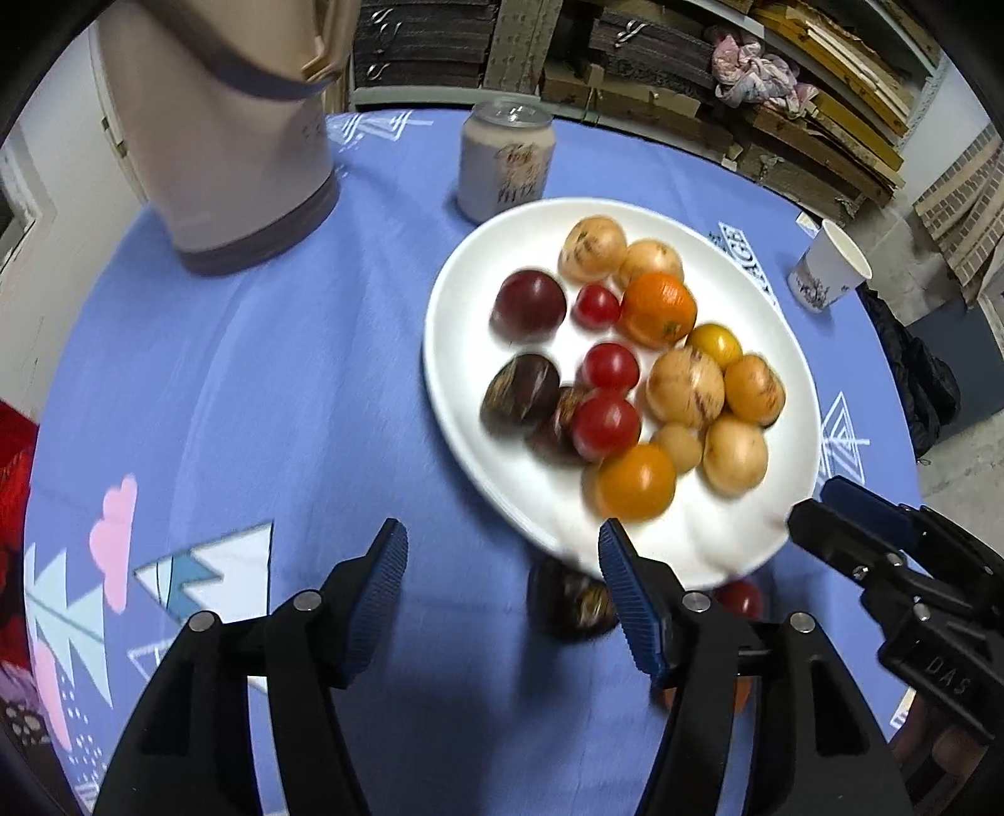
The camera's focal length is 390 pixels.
1. I'm about to grab the red tomato located at (605, 424). How wide is it?
Roughly 3.0 centimetres.
2. Between the orange-yellow fruit located at (636, 481) and the white plate located at (464, 352), which is nearer the lens?
The orange-yellow fruit is closer to the camera.
3. which is nearer, the dark fruit located at (519, 395) or the drink can located at (505, 160)
The dark fruit is the nearer one.
